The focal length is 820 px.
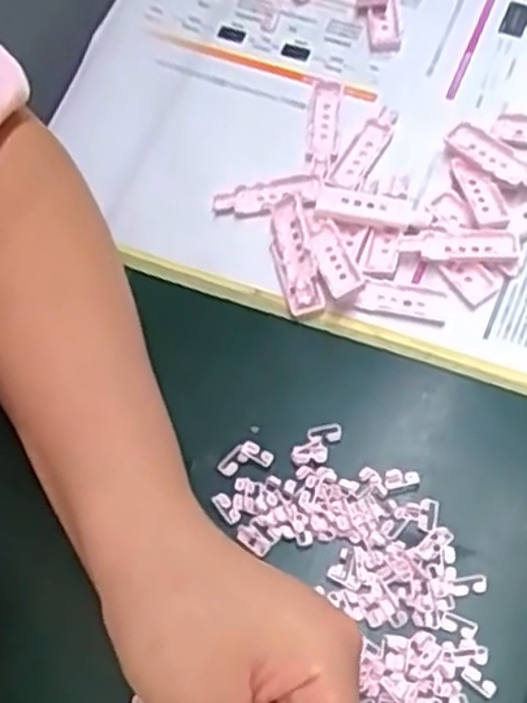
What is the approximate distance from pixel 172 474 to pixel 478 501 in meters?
0.144

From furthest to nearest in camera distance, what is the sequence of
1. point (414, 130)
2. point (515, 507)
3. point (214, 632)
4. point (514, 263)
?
point (414, 130) → point (514, 263) → point (515, 507) → point (214, 632)

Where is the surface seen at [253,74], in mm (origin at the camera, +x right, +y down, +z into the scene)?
(-4, -139, 471)

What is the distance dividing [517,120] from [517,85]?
0.029 m

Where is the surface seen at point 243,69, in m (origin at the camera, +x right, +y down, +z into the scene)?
(-0.009, -0.142, 0.473)

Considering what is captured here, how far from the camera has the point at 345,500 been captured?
0.349 m

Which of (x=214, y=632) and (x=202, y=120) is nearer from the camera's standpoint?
(x=214, y=632)

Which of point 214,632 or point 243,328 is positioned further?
point 243,328

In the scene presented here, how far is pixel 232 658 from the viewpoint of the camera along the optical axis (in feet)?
0.746

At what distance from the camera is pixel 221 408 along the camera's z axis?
0.375m

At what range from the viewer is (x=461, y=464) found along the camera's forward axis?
0.355 m

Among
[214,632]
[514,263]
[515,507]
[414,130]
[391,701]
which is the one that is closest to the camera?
[214,632]

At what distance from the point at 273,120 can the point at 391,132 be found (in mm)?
60

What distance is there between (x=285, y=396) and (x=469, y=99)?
18.6cm

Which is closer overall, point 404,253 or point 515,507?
point 515,507

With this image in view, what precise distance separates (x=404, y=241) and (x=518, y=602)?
0.175 m

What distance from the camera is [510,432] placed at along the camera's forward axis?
0.362m

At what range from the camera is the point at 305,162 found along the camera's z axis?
43.5cm

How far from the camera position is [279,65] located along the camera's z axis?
0.474m

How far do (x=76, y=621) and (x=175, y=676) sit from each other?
127 millimetres

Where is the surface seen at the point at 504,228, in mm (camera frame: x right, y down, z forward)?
(112, -54, 397)

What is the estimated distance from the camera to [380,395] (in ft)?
1.234

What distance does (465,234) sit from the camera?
397mm
